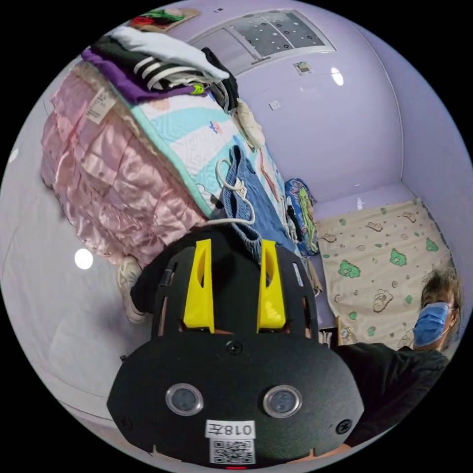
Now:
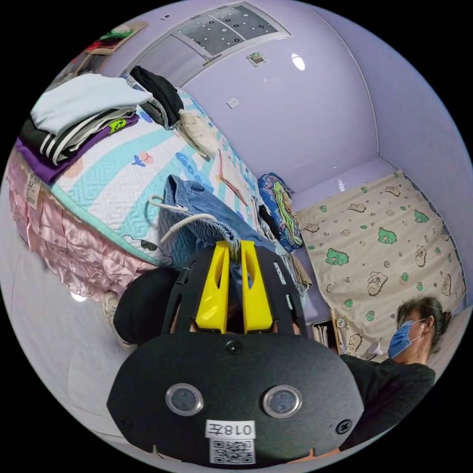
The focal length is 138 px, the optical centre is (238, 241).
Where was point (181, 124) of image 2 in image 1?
[236, 112]
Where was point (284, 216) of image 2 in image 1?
[306, 220]
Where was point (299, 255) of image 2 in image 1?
[313, 262]
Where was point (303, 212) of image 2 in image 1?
[323, 222]
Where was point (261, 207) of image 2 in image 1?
[289, 207]
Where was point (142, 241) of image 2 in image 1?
[212, 195]
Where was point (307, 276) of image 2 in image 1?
[319, 283]
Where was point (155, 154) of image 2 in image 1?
[222, 128]
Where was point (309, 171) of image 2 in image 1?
[334, 183]
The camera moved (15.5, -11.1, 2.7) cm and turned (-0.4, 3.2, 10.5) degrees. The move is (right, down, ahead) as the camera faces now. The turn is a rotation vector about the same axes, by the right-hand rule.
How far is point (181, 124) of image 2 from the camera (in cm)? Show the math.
Match in image 1: (236, 112)
Lens distortion: too large to triangulate
Depth by eye ≈ 65.8 cm
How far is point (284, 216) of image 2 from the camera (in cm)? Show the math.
Match in image 1: (306, 220)
Lens distortion: too large to triangulate
Depth by eye ≈ 175.7 cm
